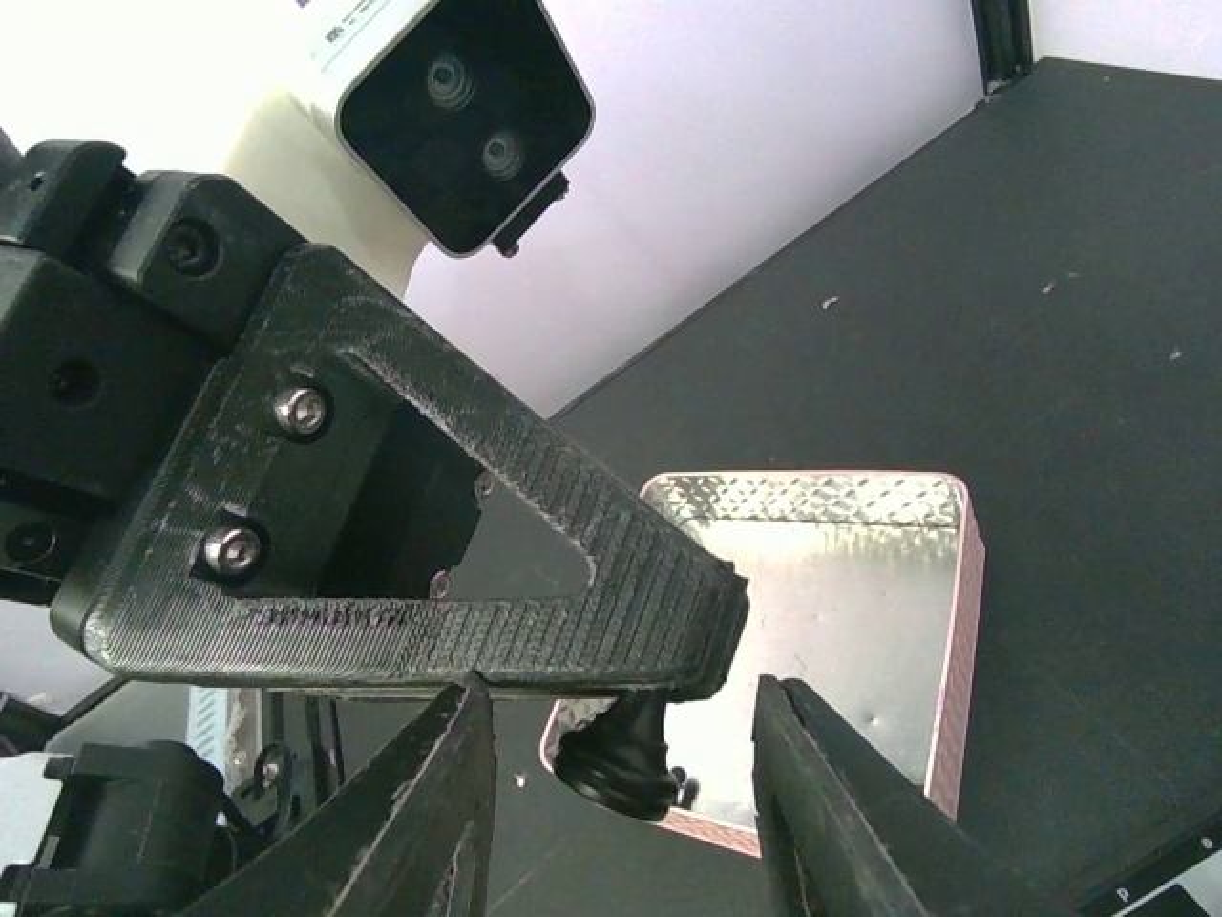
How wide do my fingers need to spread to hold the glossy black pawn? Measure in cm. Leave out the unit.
1.4
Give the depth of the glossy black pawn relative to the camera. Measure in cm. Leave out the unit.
8.8
